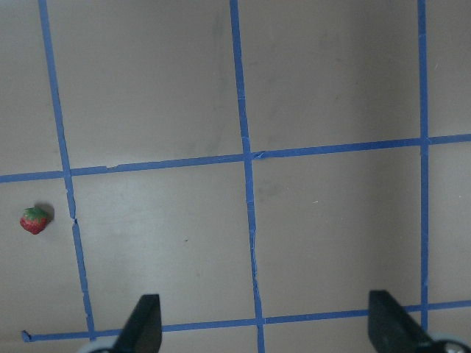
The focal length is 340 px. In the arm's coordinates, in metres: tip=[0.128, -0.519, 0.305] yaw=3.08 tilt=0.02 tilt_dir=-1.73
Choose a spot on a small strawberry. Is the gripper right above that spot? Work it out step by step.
Small strawberry: pixel (35, 220)
Going straight down, the gripper lands at: (247, 202)
Offset right in the picture ~ -0.277 m
Offset up in the picture ~ -0.014 m
Picture right, in the arm's axes = (cos(yaw), sin(yaw)) = (cos(3.08), sin(3.08)) = (-0.998, 0.062)
Picture up, in the arm's axes = (-sin(yaw), cos(yaw)) = (-0.062, -0.998)
Move = offset right * picture right + offset up * picture up = -0.277 * (-0.998, 0.062) + (-0.014) * (-0.062, -0.998) = (0.277, -0.003) m
Goal = tip + move = (0.128, -0.519) + (0.277, -0.003) = (0.405, -0.522) m
Distance to move = sqrt(0.277**2 + (-0.003)**2) = 0.277 m
Lined up (within 0.02 m)? 0.277 >= 0.02, so no
